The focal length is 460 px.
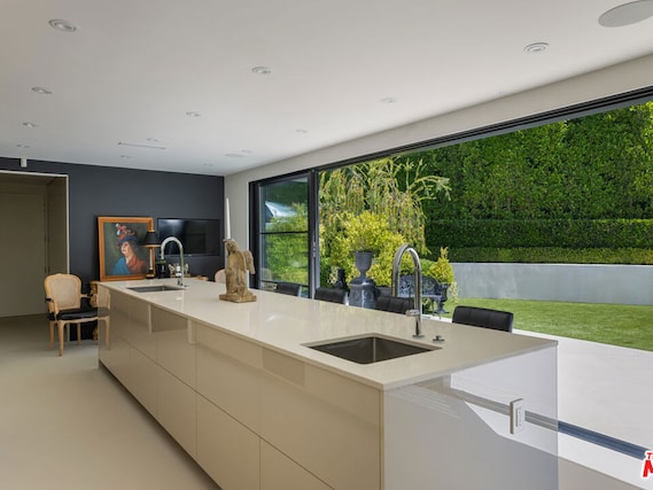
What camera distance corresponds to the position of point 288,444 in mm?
1776

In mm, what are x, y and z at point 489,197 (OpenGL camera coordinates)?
(3597, 1037, -10204)

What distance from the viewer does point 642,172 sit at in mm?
8456

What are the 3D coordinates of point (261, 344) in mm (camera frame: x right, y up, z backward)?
(-270, -413, -1917)

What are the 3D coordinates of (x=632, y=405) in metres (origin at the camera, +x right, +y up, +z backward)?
(2.52, -1.32, -3.80)

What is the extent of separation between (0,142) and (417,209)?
6513mm

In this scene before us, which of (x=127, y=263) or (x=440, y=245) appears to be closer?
(x=127, y=263)

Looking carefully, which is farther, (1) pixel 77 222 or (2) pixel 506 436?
(1) pixel 77 222

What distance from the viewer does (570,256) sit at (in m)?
9.17

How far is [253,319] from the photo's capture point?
97.4 inches

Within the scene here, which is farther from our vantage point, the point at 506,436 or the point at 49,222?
the point at 49,222

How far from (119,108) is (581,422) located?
4.47 meters

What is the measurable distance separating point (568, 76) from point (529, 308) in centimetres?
677

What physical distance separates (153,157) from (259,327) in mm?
4870

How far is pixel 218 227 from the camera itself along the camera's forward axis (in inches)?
317

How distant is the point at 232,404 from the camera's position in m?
2.21

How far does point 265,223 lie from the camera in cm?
739

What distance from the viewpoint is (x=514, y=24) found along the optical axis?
2511 mm

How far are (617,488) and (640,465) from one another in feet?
1.49

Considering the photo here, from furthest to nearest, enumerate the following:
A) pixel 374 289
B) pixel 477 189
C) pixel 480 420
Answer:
1. pixel 477 189
2. pixel 374 289
3. pixel 480 420

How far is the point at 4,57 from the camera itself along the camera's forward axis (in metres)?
2.92

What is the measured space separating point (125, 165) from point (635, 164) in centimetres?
886

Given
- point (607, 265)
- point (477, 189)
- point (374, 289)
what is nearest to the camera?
point (374, 289)
